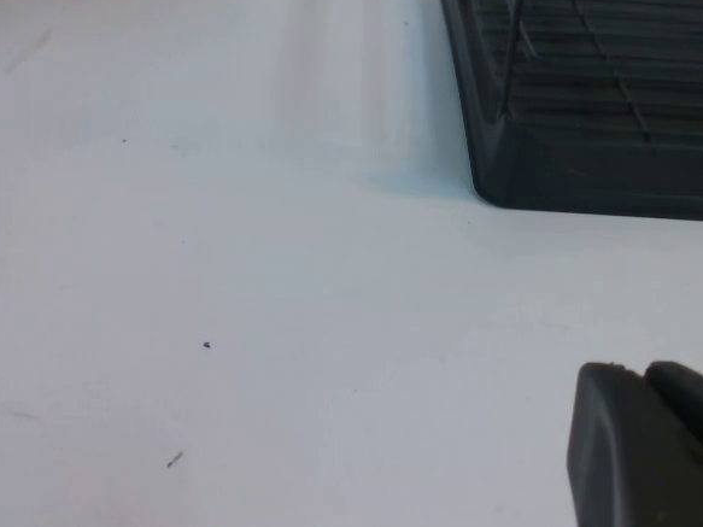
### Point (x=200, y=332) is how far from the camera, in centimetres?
30.6 cm, roughly.

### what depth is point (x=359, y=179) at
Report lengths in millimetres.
It's about 396 mm away.

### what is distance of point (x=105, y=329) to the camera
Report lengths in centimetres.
Looks like 30.6 cm.

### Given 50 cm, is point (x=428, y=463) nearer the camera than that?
yes

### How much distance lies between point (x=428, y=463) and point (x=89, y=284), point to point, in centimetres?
Straight line: 17.1 cm.

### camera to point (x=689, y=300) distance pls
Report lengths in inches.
Its depth is about 12.7 in.

